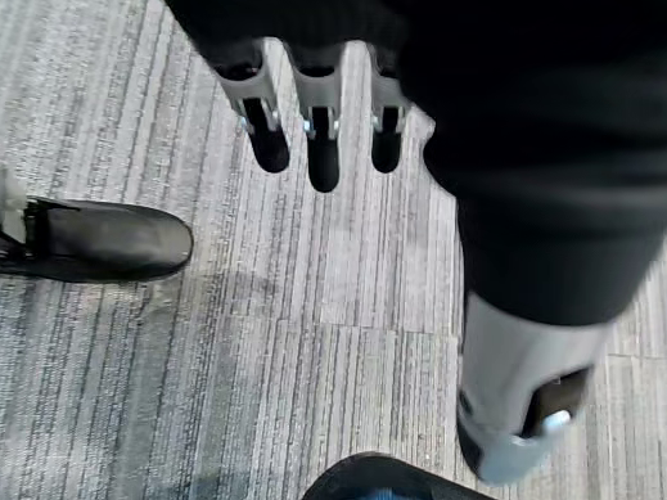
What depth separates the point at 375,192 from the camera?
1.561 feet

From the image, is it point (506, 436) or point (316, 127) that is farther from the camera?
point (316, 127)

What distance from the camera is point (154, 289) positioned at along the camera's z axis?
1.214ft

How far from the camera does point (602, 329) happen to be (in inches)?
2.30

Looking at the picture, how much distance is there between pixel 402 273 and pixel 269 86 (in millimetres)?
358

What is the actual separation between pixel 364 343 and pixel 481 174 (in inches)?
15.65

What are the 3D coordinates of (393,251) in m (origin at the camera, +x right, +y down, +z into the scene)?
(0.074, 0.001, 0.470)

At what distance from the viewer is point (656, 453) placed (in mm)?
624

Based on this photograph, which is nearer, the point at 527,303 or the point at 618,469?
the point at 527,303

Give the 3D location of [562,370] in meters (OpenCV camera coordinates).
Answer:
(0.038, 0.020, 0.062)

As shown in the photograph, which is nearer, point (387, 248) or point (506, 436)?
point (506, 436)

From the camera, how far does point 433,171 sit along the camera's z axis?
0.201 ft

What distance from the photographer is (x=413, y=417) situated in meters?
0.439

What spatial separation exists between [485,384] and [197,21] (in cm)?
8.7

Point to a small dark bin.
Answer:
(368, 498)

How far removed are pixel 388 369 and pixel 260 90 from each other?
368 mm

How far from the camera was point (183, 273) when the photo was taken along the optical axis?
14.99 inches

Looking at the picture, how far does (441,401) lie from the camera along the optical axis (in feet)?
1.499
